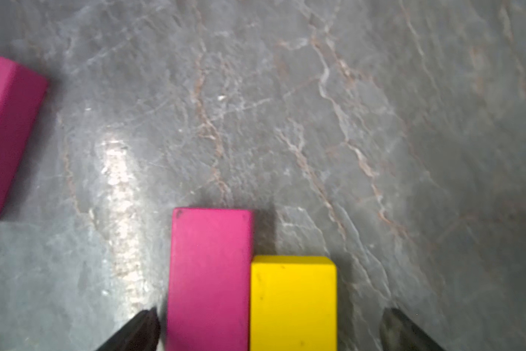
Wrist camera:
(1) whats the distance gripper tips -> the magenta block @ (207, 301)
[inches] Round it.
Solution: 1 inch.
